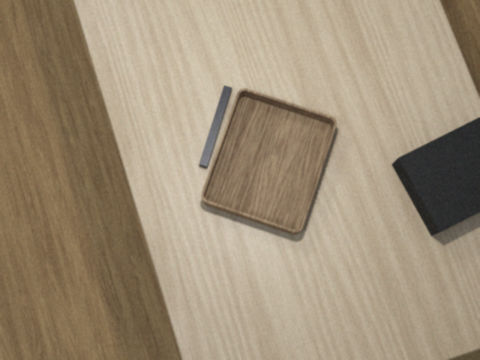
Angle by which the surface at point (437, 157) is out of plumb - 90 deg
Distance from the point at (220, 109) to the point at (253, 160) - 9 cm
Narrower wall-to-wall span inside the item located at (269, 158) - 15 cm
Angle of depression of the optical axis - 79 deg
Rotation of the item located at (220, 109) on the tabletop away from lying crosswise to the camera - 73 deg
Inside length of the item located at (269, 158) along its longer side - 17 cm
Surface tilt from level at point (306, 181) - 0 deg
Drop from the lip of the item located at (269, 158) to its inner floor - 3 cm
